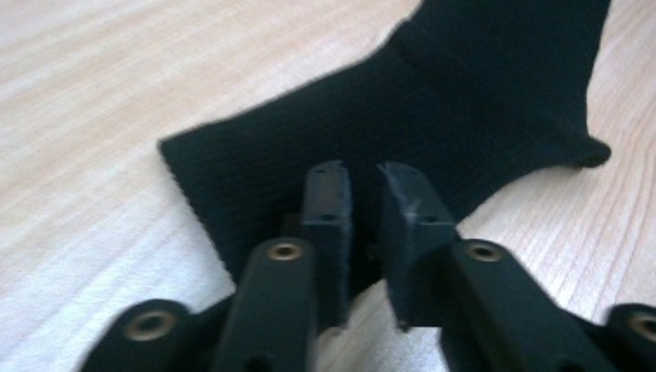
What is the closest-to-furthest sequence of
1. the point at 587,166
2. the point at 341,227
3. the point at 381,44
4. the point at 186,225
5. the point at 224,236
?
the point at 341,227 → the point at 224,236 → the point at 186,225 → the point at 587,166 → the point at 381,44

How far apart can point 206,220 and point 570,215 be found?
0.390 feet

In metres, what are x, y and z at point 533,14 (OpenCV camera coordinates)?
(0.092, -0.076, 0.165)

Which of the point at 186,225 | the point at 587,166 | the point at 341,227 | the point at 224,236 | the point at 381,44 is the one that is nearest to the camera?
the point at 341,227

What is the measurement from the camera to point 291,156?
0.339 ft

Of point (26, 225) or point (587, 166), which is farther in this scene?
point (587, 166)

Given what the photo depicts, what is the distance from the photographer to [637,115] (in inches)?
6.05

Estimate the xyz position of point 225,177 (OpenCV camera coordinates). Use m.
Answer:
(-0.027, -0.002, 0.100)

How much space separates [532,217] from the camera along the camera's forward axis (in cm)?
12.7

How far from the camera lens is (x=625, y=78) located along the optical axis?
0.16 m

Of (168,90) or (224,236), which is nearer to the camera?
(224,236)

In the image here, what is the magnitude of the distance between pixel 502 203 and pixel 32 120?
162 millimetres

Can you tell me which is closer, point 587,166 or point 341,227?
point 341,227

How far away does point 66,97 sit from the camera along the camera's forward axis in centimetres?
13.4

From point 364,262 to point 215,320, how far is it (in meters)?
0.04

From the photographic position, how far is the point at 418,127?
116 millimetres

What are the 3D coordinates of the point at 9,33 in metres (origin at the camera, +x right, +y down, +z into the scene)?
(-0.125, -0.060, 0.146)

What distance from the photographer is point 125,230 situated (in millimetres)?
113

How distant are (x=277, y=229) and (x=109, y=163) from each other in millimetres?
69

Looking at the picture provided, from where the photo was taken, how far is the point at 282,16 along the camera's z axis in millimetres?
163

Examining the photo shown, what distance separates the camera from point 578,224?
5.00 inches

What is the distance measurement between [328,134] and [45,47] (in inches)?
4.78

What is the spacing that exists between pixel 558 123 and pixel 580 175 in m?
0.02
